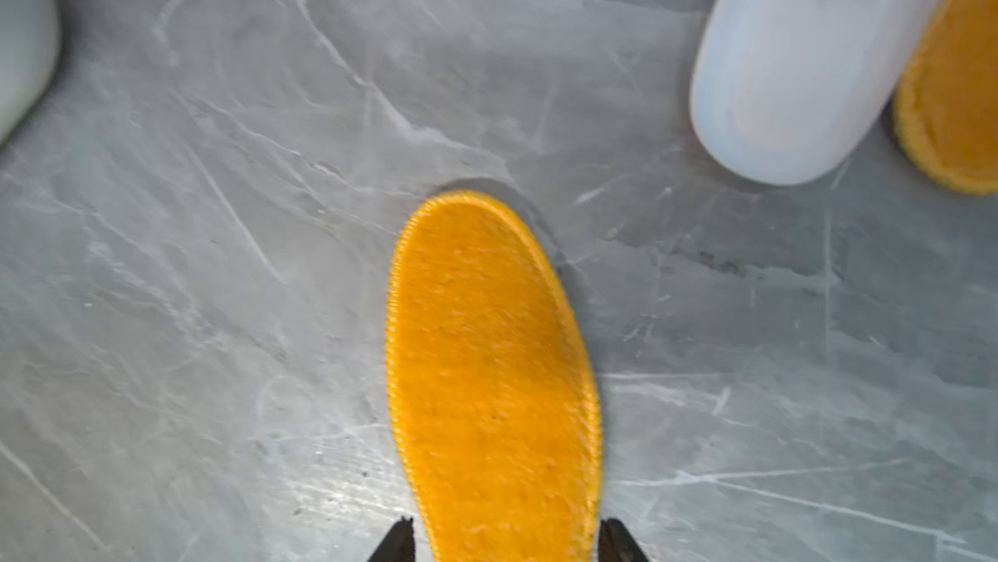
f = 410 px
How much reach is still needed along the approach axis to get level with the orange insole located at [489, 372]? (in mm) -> Roughly 67 millimetres.
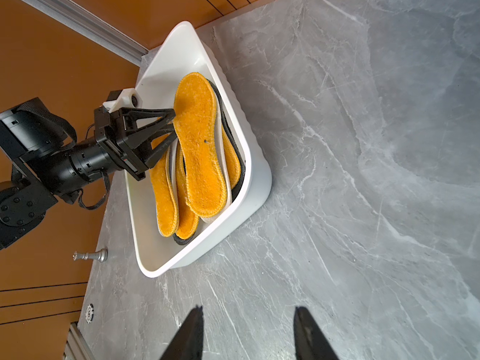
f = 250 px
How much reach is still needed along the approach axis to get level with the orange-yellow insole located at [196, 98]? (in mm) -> Roughly 346 millimetres.
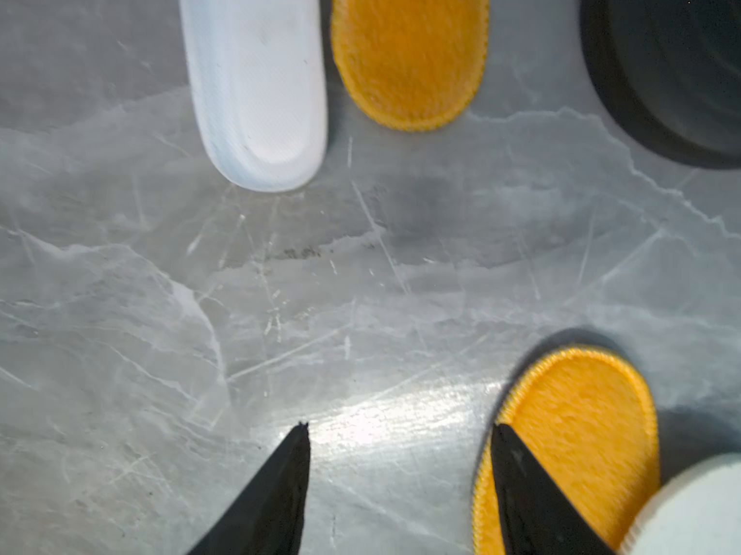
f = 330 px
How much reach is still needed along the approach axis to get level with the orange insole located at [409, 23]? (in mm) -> Roughly 87 millimetres.
